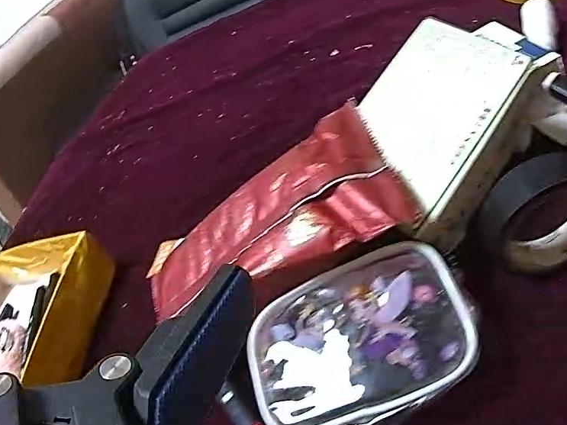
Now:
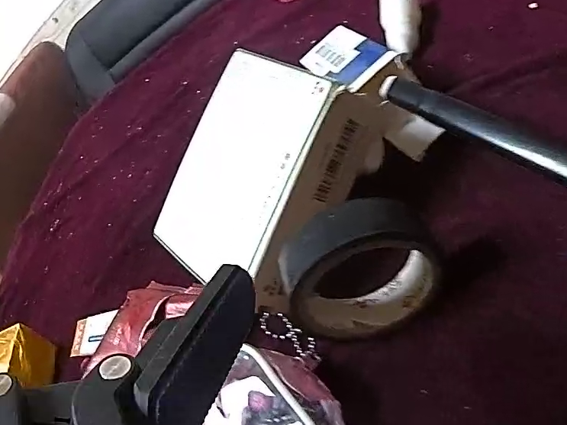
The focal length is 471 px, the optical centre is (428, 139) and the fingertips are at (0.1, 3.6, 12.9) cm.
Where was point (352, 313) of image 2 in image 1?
[524, 250]
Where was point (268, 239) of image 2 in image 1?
[460, 179]
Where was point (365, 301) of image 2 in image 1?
[533, 244]
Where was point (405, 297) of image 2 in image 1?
[565, 245]
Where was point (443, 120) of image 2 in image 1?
out of view
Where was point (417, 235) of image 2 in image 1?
out of view
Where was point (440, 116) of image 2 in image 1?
out of view
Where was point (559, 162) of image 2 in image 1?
out of view
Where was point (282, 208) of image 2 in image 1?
[477, 154]
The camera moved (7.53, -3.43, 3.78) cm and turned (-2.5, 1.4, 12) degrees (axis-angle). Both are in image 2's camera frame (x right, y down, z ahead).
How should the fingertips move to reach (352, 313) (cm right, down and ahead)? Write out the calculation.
Same point in image 1: (524, 250)
Lens distortion: small
Without the rotation = (524, 250) rotated by (2.5, -1.4, -12) degrees = (530, 207)
Disparity in x = 530 - 352 = 178 px
Pixels from centre = 530 - 428 = 102 px
Depth = (focal length · move right - pixels from centre · move ahead) / disparity = (471 · 7.53 - 102 · 3.78) / 178 = (3546.63 - 385.56) / 178 = 3161.07 / 178 = 17.8 cm
Right of the camera ≈ -3.0 cm
Down from the camera ≈ 7.0 cm
Offset = (right, down, depth) - fingertips = (-3.0, 7.0, 17.8) - (0.1, 3.6, 12.9) = (-3.1, 3.4, 4.9) cm
Would the fingertips close on that exact spot? no
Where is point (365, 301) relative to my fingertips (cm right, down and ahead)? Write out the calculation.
Same point in image 1: (533, 244)
Lens distortion: small
Without the rotation = (533, 244) rotated by (2.5, -1.4, -12) degrees = (537, 200)
Disparity in x = 537 - 365 = 172 px
Pixels from centre = 537 - 428 = 109 px
Depth = (focal length · move right - pixels from centre · move ahead) / disparity = (471 · 7.53 - 109 · 3.78) / 172 = (3546.63 - 412.02) / 172 = 3134.61 / 172 = 18.2 cm
Right of the camera ≈ -2.5 cm
Down from the camera ≈ 6.6 cm
Offset = (right, down, depth) - fingertips = (-2.5, 6.6, 18.2) - (0.1, 3.6, 12.9) = (-2.6, 3.0, 5.3) cm
Would the fingertips close on that exact spot? no
